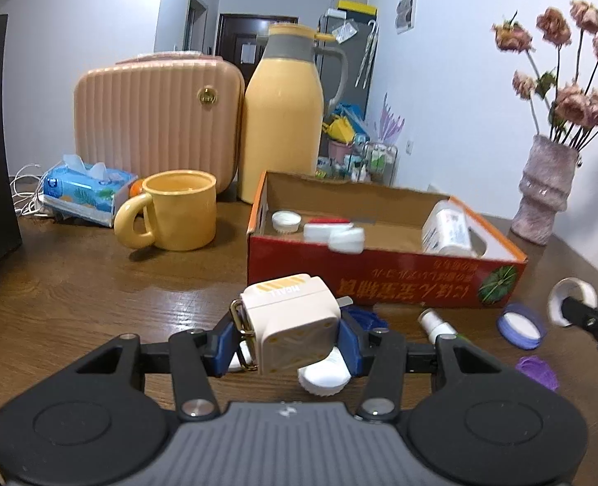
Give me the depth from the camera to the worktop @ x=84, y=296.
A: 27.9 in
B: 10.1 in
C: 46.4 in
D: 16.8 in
B
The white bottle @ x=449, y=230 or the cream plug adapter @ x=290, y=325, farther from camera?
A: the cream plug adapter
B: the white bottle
B
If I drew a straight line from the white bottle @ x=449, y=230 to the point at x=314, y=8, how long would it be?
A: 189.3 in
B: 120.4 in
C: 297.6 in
A
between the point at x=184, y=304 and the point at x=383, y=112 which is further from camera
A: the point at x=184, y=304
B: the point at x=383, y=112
B
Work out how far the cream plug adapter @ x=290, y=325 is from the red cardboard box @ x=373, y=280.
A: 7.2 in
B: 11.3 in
A
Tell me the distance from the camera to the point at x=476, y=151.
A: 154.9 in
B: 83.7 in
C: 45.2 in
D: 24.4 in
C
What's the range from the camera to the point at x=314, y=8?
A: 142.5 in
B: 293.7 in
A
